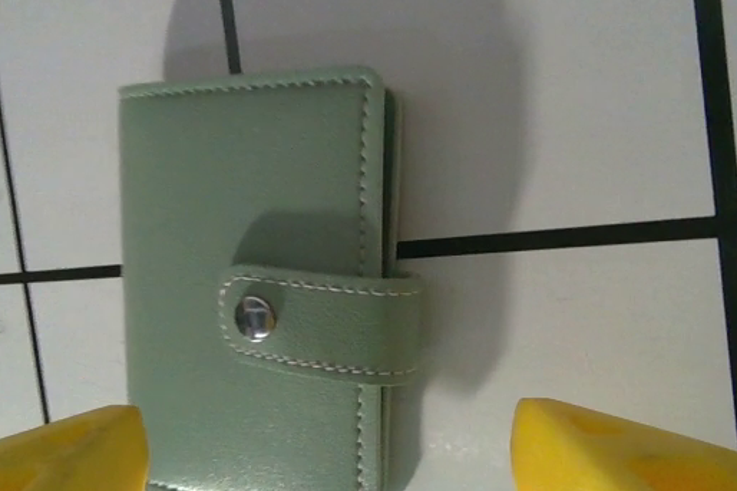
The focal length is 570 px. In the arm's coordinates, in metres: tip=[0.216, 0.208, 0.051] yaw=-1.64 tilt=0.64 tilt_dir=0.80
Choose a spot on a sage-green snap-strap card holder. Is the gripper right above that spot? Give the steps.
Sage-green snap-strap card holder: at (271, 322)
Where the gripper would land: (385, 386)
Error right in the image ≈ -0.024 m
Error up in the image ≈ 0.012 m
Image right, in the arm's axes = (cos(yaw), sin(yaw)) = (cos(-1.64), sin(-1.64)) = (-0.069, -0.998)
Image up, in the arm's axes = (-sin(yaw), cos(yaw)) = (0.998, -0.069)
Move = error right × image right + error up × image up = -0.024 × (-0.069, -0.998) + 0.012 × (0.998, -0.069) = (0.014, 0.023) m
New position = tip + move = (0.216, 0.208) + (0.014, 0.023) = (0.230, 0.231) m
Distance to move = √(0.014² + 0.023²) = 0.027 m
Lined up (within 0.02 m)? 0.027 ≥ 0.02, so no
